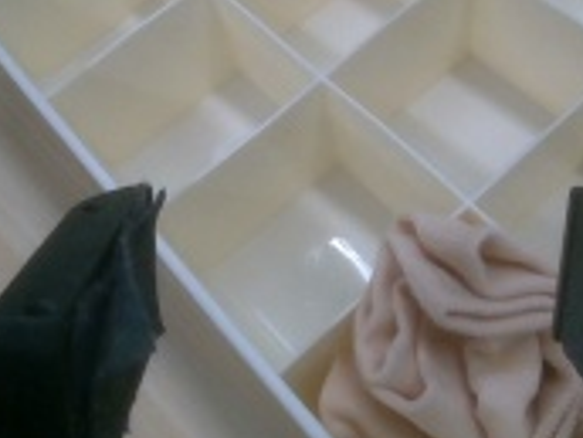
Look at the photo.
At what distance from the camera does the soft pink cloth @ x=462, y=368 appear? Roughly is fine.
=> approximately 17 centimeters
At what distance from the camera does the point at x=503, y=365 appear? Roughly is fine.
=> approximately 17 centimeters
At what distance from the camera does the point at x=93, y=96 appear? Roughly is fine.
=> approximately 24 centimeters
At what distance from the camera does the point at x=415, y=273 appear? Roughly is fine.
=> approximately 17 centimeters
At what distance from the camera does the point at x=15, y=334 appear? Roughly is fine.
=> approximately 7 centimeters
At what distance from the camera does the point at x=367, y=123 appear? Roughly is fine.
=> approximately 21 centimeters
